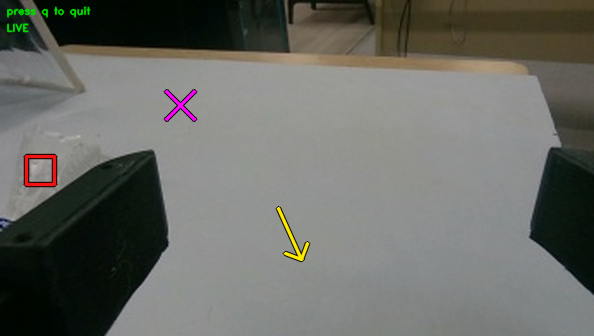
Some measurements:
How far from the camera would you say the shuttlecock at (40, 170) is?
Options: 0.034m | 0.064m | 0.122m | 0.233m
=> 0.233m
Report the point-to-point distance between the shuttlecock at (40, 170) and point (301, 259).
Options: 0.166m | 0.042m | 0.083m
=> 0.166m
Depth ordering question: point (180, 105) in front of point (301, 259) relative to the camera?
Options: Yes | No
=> No
